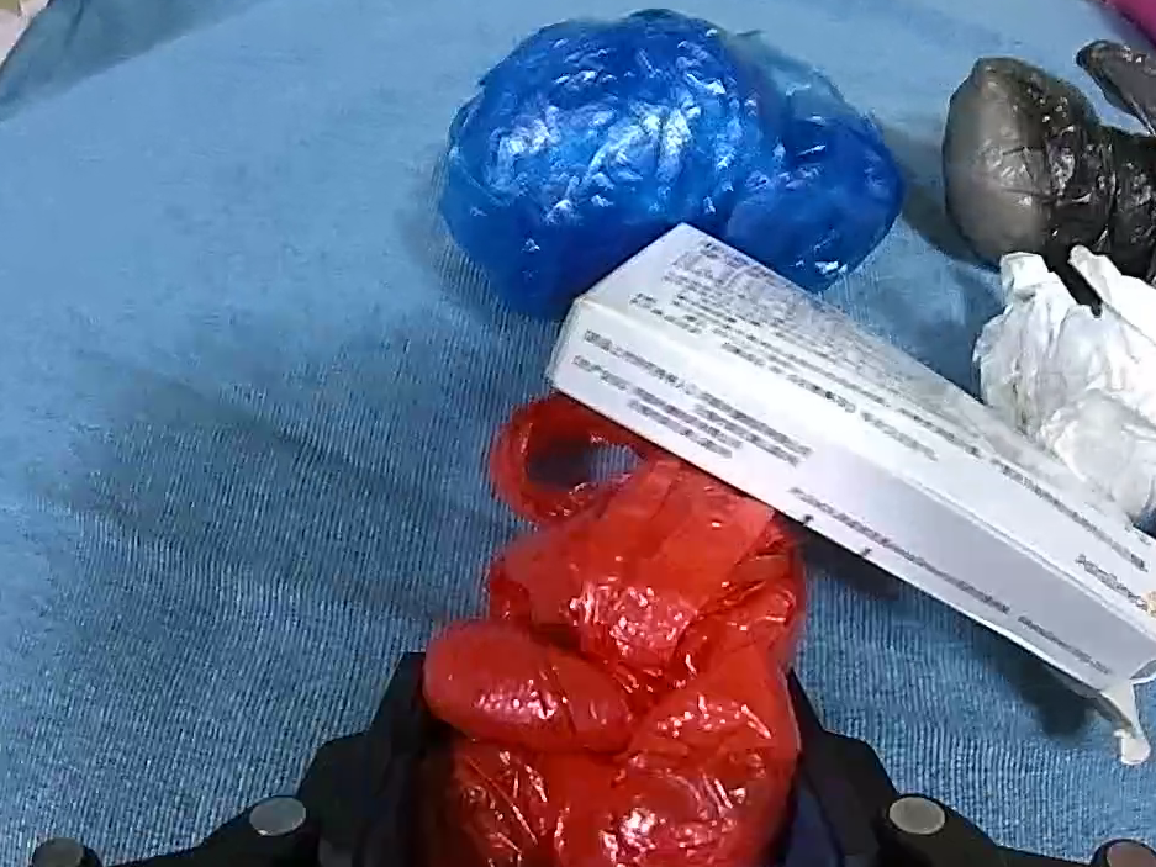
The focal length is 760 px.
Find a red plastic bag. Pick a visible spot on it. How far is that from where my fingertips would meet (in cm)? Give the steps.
Where the fingertips would meet: at (585, 676), depth ≈ 13.1 cm
Red plastic bag: at (605, 799), depth ≈ 8.1 cm
Forward = object depth - fingertip depth = 8.1 - 13.1 = -5.0 cm
Right of the fingertips ≈ 0.2 cm
Down from the fingertips ≈ 0.2 cm
Total distance = √(forward² + right² + down²) = √((-5.0)² + 0.2² + 0.2²) = 5.0 cm
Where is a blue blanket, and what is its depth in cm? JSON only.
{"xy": [105, 476], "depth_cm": 13.9}
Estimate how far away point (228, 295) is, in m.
0.168
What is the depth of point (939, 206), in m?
0.195
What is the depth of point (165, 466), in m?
0.142
